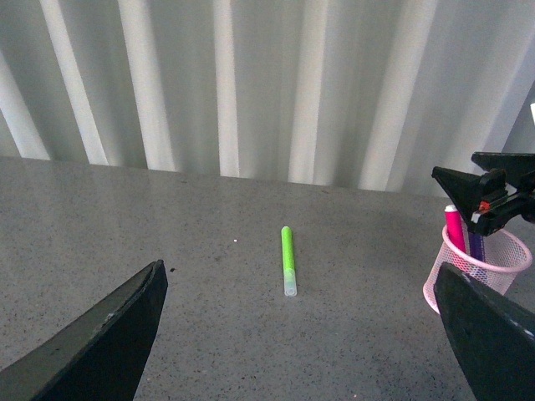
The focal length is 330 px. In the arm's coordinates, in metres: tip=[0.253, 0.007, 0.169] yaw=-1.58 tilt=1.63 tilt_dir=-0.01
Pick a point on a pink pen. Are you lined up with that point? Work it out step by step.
Pink pen: at (456, 226)
Spot straight below the gripper: below the picture
Error right in the picture ~ 0.207 m
Error up in the picture ~ 0.240 m
Picture right, in the arm's axes = (cos(yaw), sin(yaw)) = (cos(-1.58), sin(-1.58)) = (-0.009, -1.000)
Picture up, in the arm's axes = (-sin(yaw), cos(yaw)) = (1.000, -0.009)
Move = error right * picture right + error up * picture up = 0.207 * (-0.009, -1.000) + 0.240 * (1.000, -0.009) = (0.238, -0.209) m
Goal = tip + move = (0.253, 0.007) + (0.238, -0.209) = (0.491, -0.202) m
Distance to move = sqrt(0.238**2 + (-0.209)**2) = 0.317 m
Lined up (within 0.02 m)? 0.317 >= 0.02, so no
